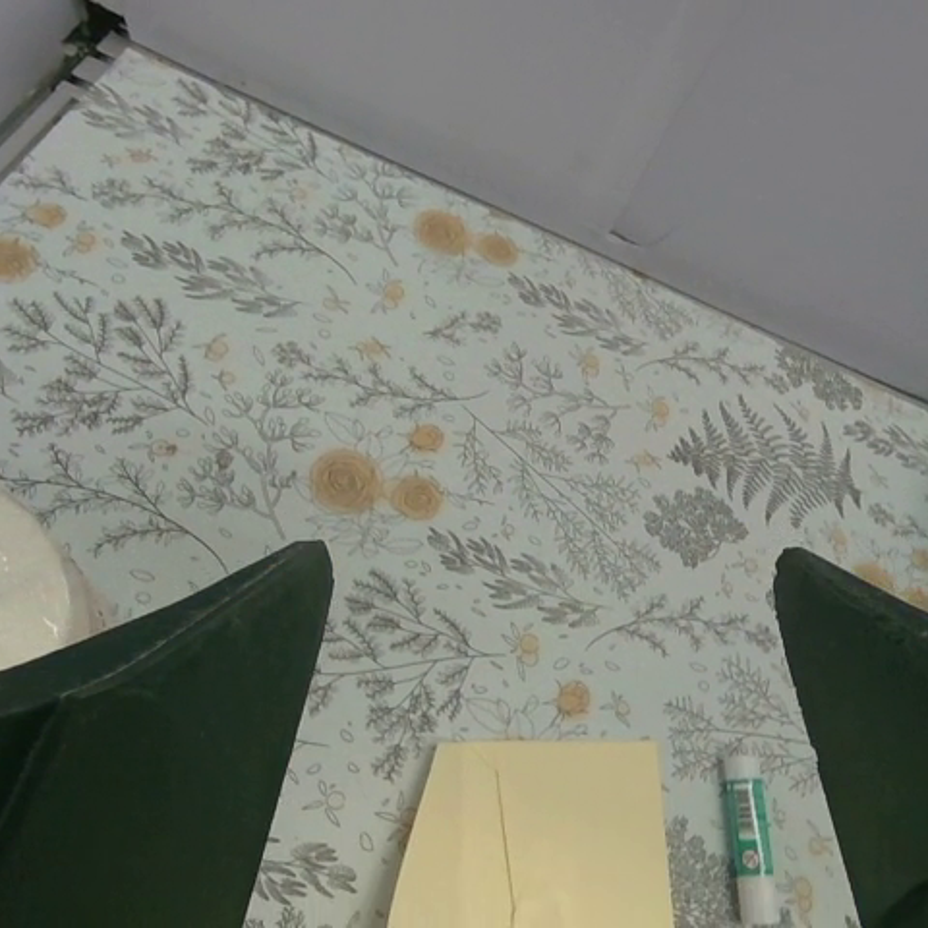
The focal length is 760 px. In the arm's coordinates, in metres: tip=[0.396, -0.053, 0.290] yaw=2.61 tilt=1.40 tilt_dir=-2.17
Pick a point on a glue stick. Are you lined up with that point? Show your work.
Glue stick: pixel (741, 772)
Where the gripper would land, going straight down: (351, 758)
Gap right in the picture ≈ 0.209 m
Gap up in the picture ≈ 0.004 m
Picture right, in the arm's axes = (cos(yaw), sin(yaw)) = (cos(2.61), sin(2.61)) = (-0.862, 0.507)
Picture up, in the arm's axes = (-sin(yaw), cos(yaw)) = (-0.507, -0.862)
Move = gap right × picture right + gap up × picture up = 0.209 × (-0.862, 0.507) + 0.004 × (-0.507, -0.862) = (-0.182, 0.103) m
Target = tip + move = (0.396, -0.053) + (-0.182, 0.103) = (0.214, 0.050) m
Length of the move = √((-0.182)² + 0.103²) = 0.209 m
Lined up (within 0.02 m)? 0.209 ≥ 0.02, so no
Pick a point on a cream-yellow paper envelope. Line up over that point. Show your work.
Cream-yellow paper envelope: pixel (536, 832)
Where the gripper would land, going straight down: (351, 758)
Gap right in the picture ≈ 0.096 m
Gap up in the picture ≈ -0.028 m
Picture right, in the arm's axes = (cos(yaw), sin(yaw)) = (cos(2.61), sin(2.61)) = (-0.862, 0.507)
Picture up, in the arm's axes = (-sin(yaw), cos(yaw)) = (-0.507, -0.862)
Move = gap right × picture right + gap up × picture up = 0.096 × (-0.862, 0.507) + (-0.028) × (-0.507, -0.862) = (-0.069, 0.073) m
Target = tip + move = (0.396, -0.053) + (-0.069, 0.073) = (0.327, 0.020) m
Length of the move = √((-0.069)² + 0.073²) = 0.100 m
Already lined up (within 0.02 m)? 0.100 ≥ 0.02, so no
